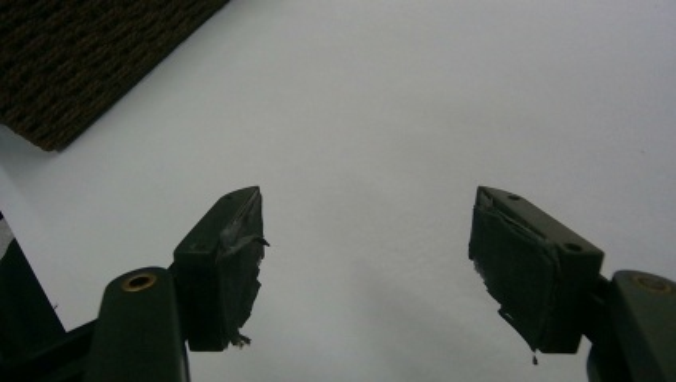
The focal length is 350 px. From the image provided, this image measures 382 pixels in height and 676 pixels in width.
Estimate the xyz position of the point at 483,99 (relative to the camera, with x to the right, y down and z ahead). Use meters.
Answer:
(0.091, -0.057, 0.215)

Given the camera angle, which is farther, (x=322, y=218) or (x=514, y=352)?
(x=322, y=218)

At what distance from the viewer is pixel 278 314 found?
184mm

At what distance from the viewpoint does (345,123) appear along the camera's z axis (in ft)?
0.77

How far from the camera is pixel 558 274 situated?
0.218 ft

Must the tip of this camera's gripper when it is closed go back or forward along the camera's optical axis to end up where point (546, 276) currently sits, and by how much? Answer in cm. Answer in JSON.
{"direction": "back", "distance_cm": 4.4}

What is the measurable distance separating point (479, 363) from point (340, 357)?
62mm

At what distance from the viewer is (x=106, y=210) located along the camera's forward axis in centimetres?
25.5

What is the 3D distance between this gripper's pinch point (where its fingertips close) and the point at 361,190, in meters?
0.10

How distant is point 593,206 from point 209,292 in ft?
0.59

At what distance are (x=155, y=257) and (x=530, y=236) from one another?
8.63 inches

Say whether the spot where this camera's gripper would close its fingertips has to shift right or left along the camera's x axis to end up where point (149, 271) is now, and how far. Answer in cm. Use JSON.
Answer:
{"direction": "left", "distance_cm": 4.7}

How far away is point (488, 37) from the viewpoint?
239 millimetres

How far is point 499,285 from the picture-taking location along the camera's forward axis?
0.09 meters

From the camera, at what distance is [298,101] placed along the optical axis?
0.26 meters

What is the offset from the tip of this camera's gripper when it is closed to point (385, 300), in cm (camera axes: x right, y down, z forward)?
(1.5, 4.8, 6.1)

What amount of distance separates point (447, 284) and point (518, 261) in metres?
0.10

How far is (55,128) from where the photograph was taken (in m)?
0.29

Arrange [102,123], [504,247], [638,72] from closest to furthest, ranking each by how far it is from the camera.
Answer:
[504,247] → [638,72] → [102,123]

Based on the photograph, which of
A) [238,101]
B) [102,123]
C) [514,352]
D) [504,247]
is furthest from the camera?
[102,123]

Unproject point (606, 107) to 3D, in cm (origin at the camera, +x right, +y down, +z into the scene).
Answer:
(14.9, -4.6, 19.1)

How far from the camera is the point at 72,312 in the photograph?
21.8cm

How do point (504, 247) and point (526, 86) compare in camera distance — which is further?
point (526, 86)

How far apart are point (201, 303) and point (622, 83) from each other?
0.24 metres

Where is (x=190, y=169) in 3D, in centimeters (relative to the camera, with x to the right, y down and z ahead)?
(-10.7, -1.5, 25.3)

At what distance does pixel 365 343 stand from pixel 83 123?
1.000 feet

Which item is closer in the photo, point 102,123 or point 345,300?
point 345,300
